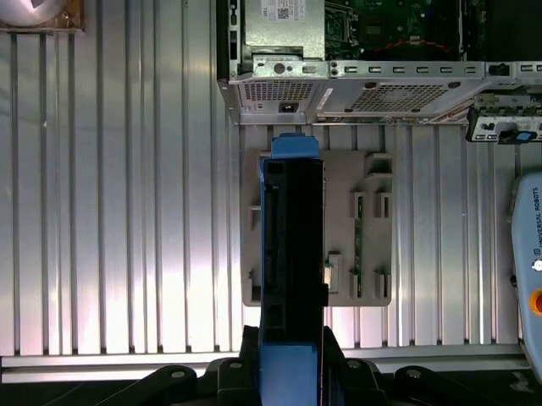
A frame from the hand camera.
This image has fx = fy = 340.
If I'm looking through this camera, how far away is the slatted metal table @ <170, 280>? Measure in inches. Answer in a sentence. The slatted metal table @ <170, 280> appears at a camera distance of 18.5 in.
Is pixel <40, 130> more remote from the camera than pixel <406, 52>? yes
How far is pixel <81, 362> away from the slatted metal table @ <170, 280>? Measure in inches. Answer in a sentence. Measured in 3D, the distance from pixel <81, 362> to the slatted metal table @ <170, 280> is 6.8 in.
